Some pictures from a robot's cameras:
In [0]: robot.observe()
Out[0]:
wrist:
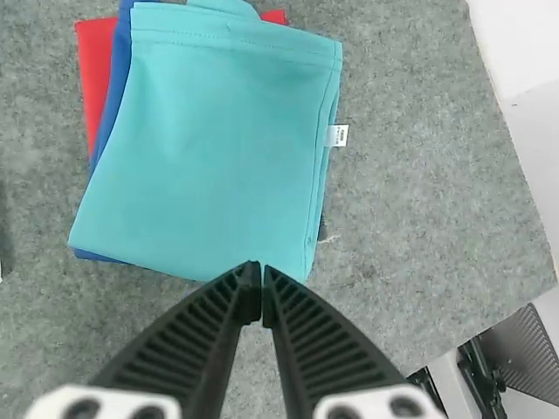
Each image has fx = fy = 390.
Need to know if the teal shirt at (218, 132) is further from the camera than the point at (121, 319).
No

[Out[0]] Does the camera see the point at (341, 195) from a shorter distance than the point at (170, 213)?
No

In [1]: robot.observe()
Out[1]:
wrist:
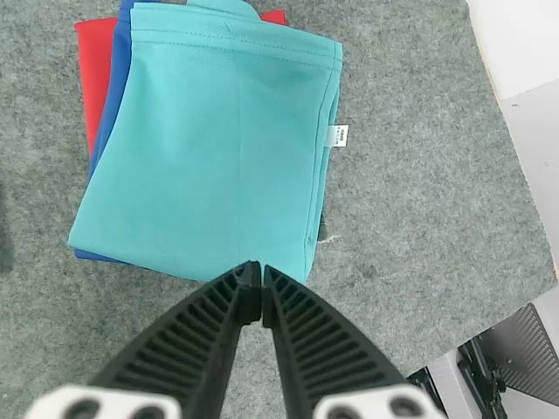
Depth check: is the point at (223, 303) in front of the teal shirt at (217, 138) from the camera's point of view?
Yes

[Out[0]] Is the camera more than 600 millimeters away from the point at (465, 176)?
No

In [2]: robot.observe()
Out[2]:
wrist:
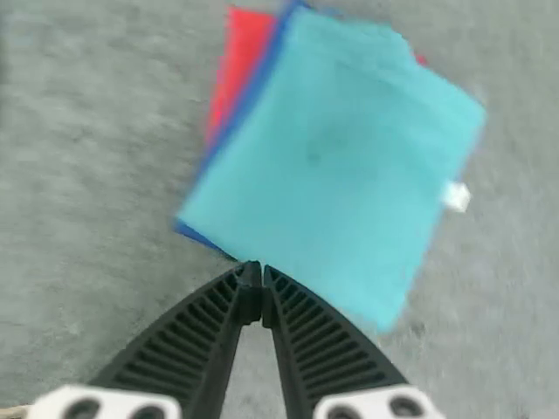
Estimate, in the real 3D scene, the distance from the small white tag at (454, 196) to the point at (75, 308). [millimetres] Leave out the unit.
262

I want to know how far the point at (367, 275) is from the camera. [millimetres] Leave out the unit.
235

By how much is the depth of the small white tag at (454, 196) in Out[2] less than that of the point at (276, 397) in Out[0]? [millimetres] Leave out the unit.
65

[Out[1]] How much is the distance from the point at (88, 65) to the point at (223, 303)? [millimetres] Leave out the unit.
230

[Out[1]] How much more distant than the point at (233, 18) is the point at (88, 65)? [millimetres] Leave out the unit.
35

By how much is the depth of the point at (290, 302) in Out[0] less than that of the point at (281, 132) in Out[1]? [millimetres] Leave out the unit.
128

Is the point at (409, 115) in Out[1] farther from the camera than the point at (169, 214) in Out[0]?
Yes

